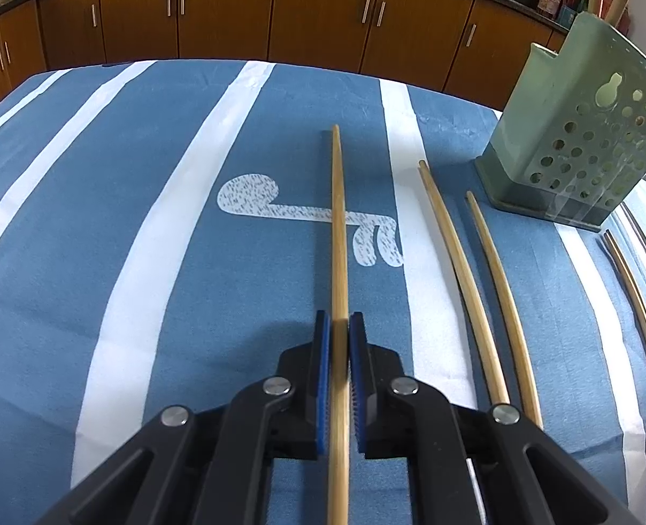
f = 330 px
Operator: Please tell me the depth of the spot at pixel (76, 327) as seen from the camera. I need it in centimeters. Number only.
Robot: 11.2
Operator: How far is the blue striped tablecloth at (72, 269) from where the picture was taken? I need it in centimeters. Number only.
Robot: 12.7
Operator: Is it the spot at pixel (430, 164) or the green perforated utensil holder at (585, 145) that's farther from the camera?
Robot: spot at pixel (430, 164)
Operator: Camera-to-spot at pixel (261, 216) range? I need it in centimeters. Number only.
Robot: 16.3
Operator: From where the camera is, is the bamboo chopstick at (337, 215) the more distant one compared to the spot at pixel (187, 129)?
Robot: No.
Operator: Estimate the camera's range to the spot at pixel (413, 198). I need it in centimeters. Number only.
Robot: 18.9
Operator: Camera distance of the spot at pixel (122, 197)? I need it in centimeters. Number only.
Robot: 15.7
